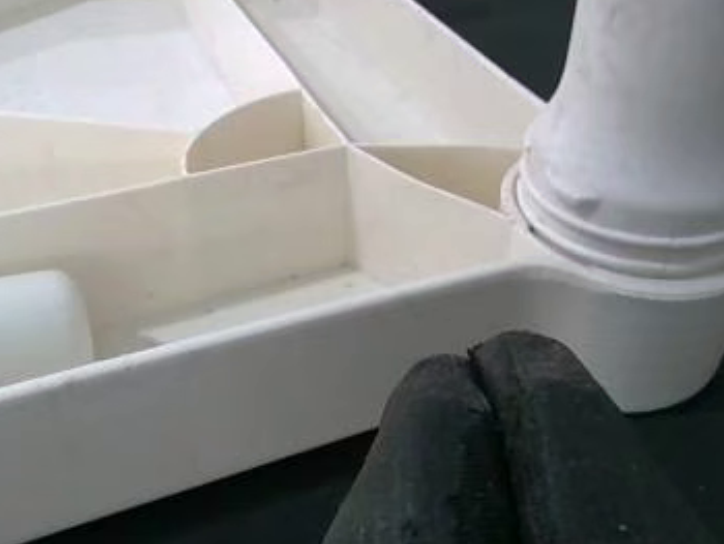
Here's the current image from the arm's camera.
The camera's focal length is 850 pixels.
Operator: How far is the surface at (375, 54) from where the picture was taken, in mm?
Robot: Roughly 309 millimeters.
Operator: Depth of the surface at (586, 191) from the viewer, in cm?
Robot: Roughly 16 centimeters.
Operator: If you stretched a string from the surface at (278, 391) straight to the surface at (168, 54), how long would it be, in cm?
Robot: Roughly 20 centimeters.
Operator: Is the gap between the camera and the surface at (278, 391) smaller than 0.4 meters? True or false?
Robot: True.
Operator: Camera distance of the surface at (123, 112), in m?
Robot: Roughly 0.28 meters.
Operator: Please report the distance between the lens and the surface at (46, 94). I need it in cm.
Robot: Roughly 30 centimeters.
